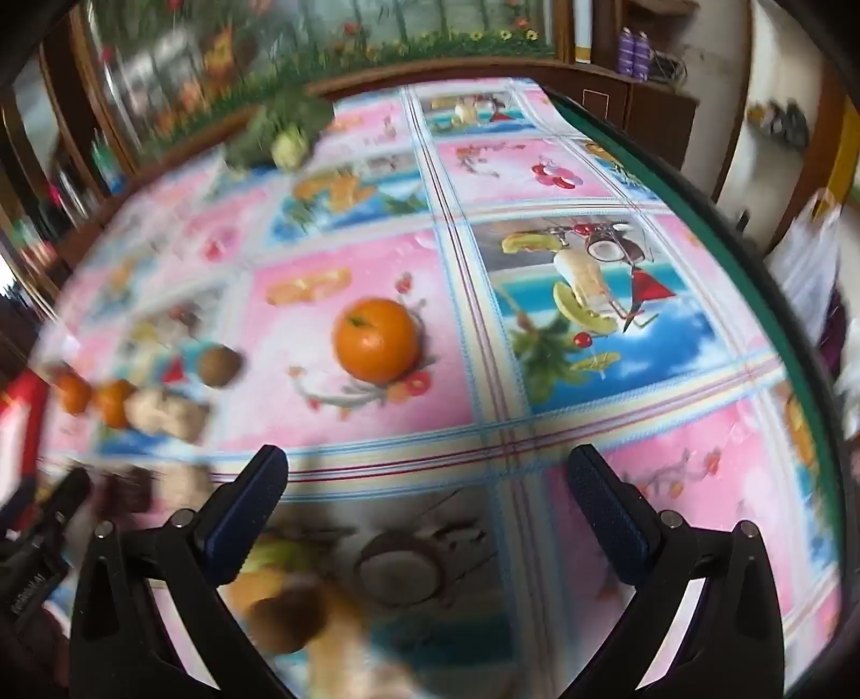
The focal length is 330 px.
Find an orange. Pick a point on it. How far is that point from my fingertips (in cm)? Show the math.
Where the fingertips would meet: pixel (429, 445), depth ≈ 12.9 cm
Orange: pixel (377, 343), depth ≈ 13.3 cm
Forward = object depth - fingertip depth = 13.3 - 12.9 = 0.4 cm
Right of the fingertips ≈ -2.1 cm
Down from the fingertips ≈ -4.1 cm
Total distance = √(forward² + right² + down²) = √(0.4² + (-2.1)² + (-4.1)²) = 4.6 cm
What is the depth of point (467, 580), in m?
0.10
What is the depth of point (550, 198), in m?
0.21
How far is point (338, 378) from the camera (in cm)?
15.0
